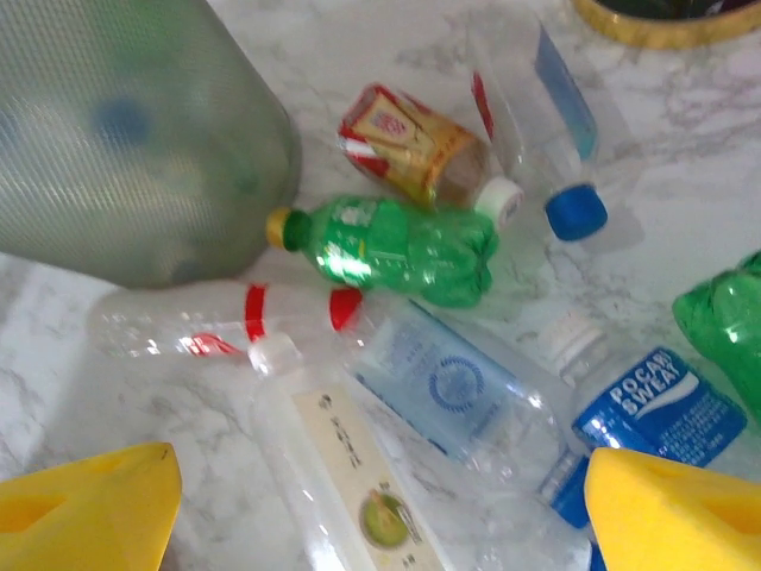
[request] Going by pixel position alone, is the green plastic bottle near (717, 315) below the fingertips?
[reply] no
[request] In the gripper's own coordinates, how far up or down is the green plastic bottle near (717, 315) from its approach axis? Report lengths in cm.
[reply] 2.9 down
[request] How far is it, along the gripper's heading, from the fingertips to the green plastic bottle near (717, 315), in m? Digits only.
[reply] 0.122
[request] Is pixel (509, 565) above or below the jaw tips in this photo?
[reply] below
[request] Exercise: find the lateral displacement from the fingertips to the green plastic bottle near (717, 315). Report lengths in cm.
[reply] 15.4 right
